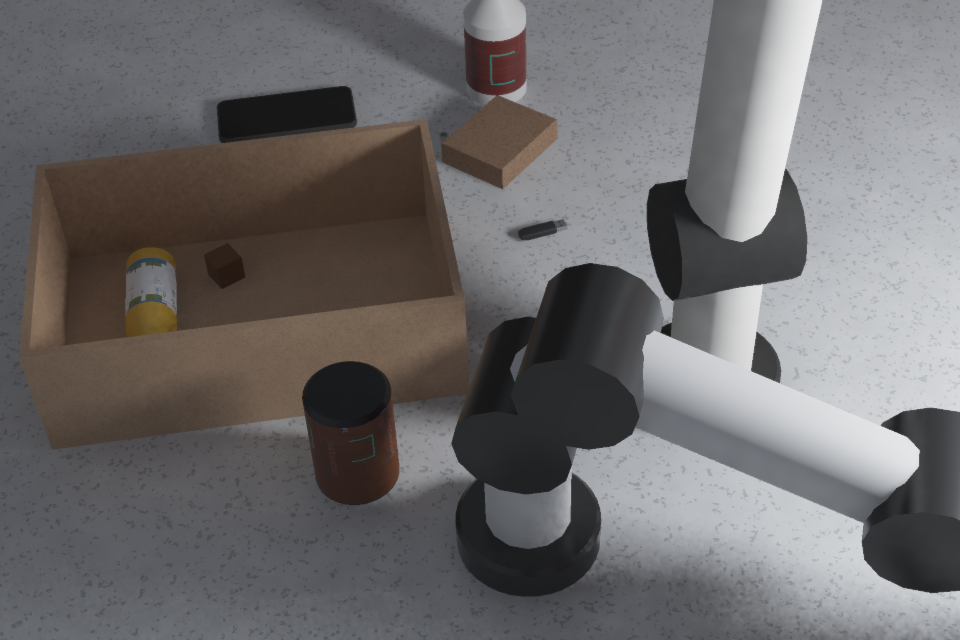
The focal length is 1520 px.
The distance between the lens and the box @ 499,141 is 1.61 m.
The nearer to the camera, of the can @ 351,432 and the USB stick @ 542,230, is the can.
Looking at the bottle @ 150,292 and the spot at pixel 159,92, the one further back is the spot at pixel 159,92.
